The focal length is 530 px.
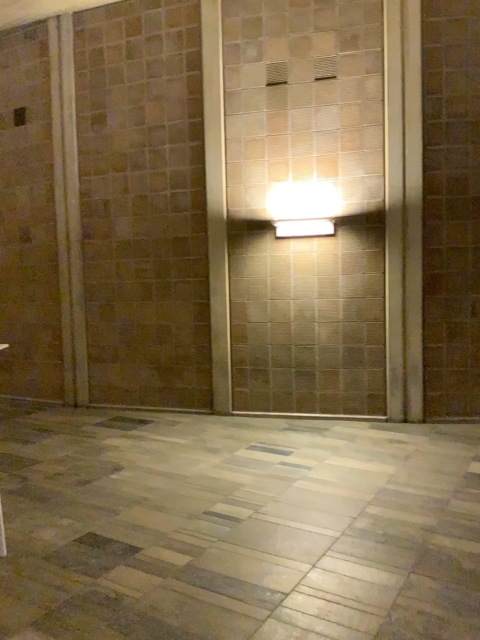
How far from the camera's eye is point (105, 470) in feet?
13.8

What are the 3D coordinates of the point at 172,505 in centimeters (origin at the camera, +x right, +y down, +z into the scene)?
(-44, 128, 355)

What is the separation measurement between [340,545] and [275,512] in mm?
557

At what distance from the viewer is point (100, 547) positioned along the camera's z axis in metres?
3.00

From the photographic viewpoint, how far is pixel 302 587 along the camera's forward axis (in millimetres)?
2549

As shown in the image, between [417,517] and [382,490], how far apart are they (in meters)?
0.45

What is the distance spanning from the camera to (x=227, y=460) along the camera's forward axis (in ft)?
14.6

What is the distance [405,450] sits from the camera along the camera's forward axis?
4.51 m

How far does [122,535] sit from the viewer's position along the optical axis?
3139mm

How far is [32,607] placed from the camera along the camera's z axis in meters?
2.45

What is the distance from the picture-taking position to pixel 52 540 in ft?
10.1

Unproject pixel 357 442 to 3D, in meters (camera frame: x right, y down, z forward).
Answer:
(1.06, 1.16, 4.76)

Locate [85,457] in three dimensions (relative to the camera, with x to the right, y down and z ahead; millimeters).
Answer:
(-1309, 1229, 4516)

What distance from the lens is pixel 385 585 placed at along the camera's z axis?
8.39 feet
